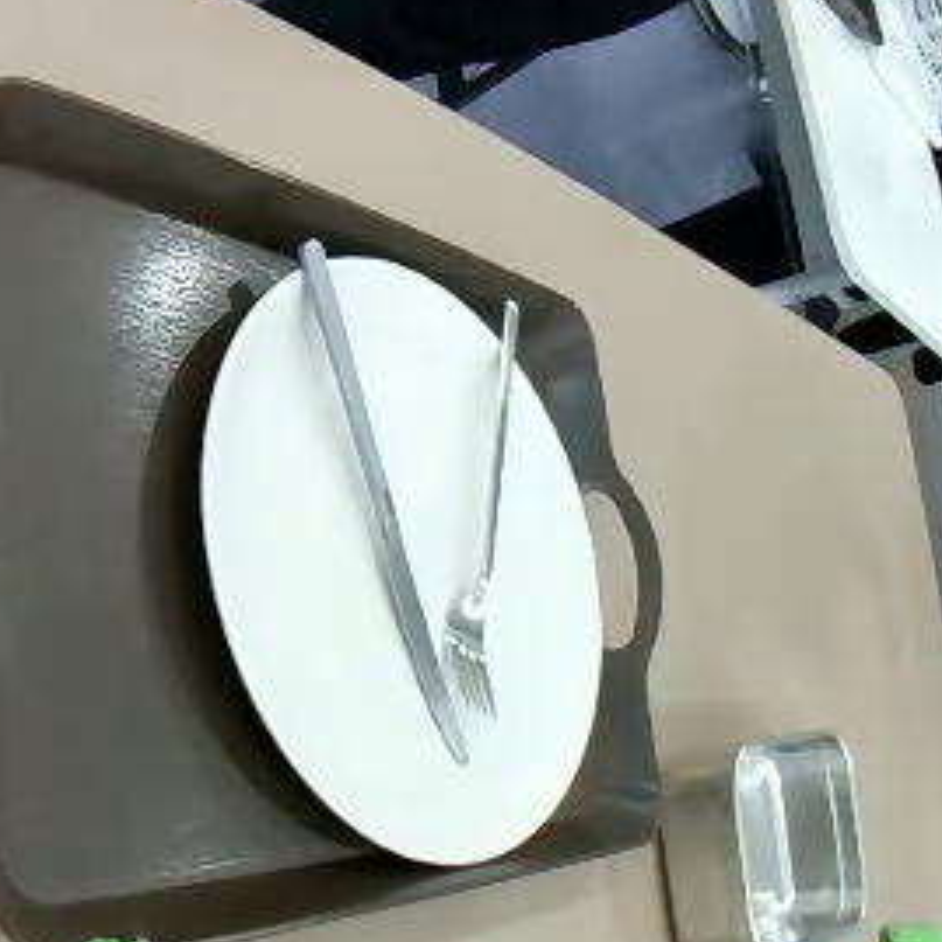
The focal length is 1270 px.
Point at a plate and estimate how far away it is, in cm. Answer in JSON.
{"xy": [302, 604], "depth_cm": 46.7}
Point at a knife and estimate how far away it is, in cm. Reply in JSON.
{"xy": [397, 569], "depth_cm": 51.1}
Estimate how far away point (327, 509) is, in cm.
48.8
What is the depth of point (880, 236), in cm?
136.3
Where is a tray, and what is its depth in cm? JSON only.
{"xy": [138, 807], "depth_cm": 40.8}
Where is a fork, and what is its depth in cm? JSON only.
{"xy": [467, 621], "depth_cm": 55.2}
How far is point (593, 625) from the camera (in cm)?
61.9
